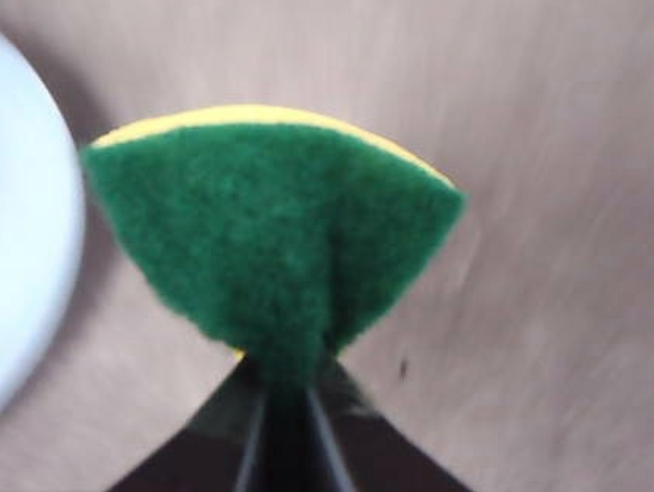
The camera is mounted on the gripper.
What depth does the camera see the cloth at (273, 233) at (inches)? 4.7 inches
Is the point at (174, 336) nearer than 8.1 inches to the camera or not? No
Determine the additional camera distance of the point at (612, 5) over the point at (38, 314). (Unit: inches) 2.0 inches
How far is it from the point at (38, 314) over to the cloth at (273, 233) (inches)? 6.6 inches
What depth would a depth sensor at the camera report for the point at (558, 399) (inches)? 10.2 inches
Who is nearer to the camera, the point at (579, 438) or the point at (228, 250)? The point at (228, 250)
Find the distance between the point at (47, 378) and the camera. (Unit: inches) 10.2 inches
